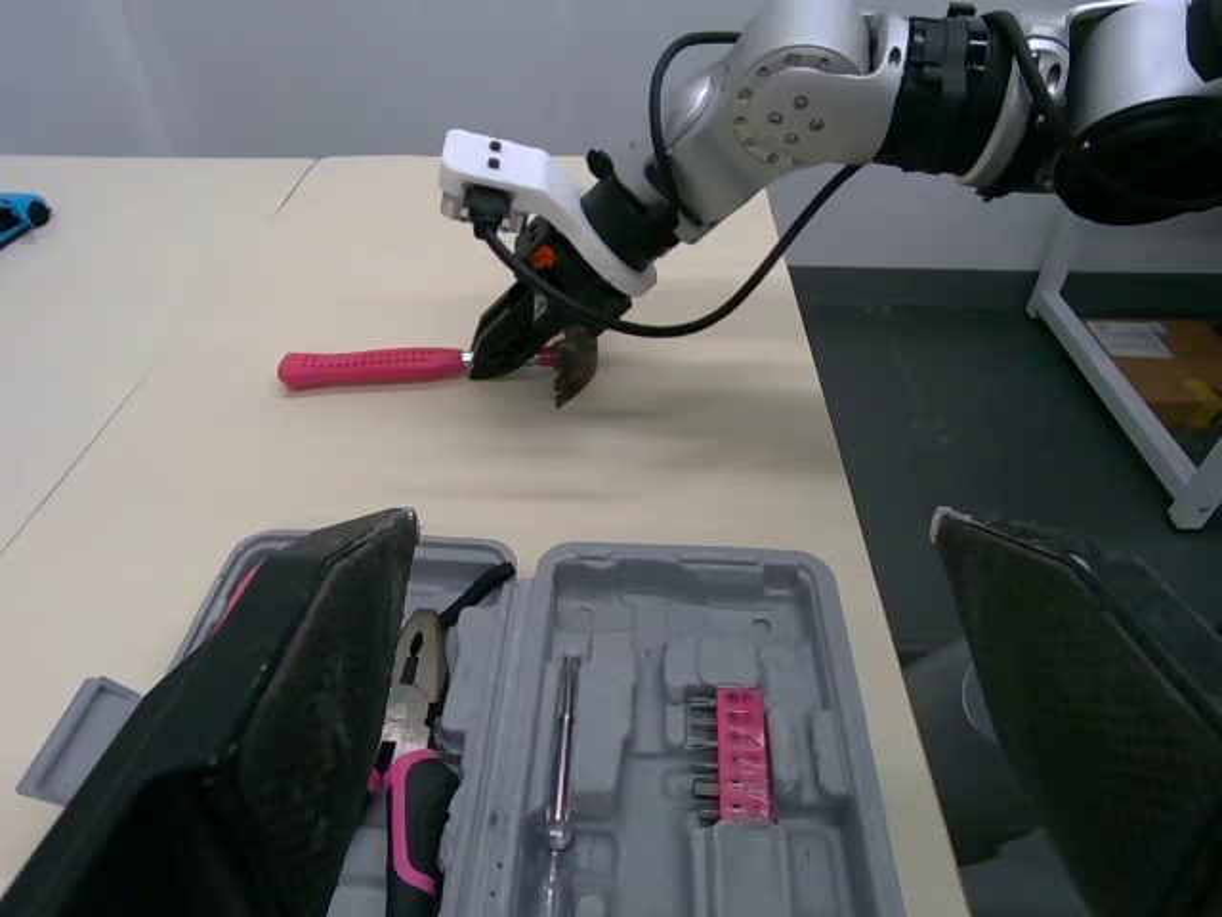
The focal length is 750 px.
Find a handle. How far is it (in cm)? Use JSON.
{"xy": [405, 363], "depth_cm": 41.2}
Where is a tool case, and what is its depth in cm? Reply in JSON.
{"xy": [663, 625], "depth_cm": 29.4}
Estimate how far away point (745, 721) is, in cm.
25.7
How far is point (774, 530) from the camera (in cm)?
33.8
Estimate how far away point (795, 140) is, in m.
0.309
